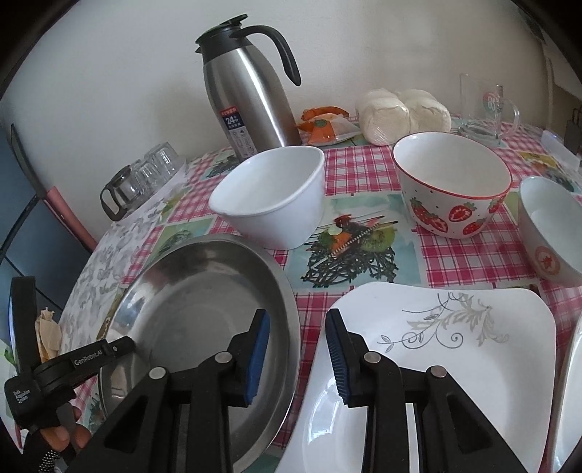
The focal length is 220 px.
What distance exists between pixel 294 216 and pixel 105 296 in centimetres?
36.7

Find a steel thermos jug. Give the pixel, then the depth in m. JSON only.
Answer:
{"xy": [247, 98], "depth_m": 0.277}

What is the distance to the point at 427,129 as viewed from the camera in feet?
0.817

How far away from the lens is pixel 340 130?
0.309 m

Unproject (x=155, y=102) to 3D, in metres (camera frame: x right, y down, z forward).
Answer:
(-0.402, -0.443, 0.434)

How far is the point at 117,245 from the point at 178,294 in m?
0.334

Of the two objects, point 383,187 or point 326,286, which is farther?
point 383,187

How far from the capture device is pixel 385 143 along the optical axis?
284mm

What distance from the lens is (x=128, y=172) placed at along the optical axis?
17.36 inches

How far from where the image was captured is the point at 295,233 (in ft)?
0.650

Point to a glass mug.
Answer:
(491, 109)

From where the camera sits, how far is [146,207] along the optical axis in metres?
0.442

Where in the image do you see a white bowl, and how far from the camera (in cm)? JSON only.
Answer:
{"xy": [273, 197], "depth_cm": 26.5}

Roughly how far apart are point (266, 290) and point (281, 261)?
0.041 metres

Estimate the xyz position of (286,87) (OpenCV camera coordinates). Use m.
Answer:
(-0.020, -0.390, 0.408)

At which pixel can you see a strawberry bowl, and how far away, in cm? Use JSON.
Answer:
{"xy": [451, 186], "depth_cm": 17.9}

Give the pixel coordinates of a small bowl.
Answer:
(549,233)

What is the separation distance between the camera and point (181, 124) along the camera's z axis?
494 millimetres

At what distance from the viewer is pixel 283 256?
215 mm

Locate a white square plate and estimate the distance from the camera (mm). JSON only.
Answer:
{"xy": [437, 357], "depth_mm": 111}

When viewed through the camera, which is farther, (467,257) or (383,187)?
(383,187)

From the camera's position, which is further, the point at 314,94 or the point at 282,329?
the point at 314,94

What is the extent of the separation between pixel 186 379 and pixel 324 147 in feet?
1.184
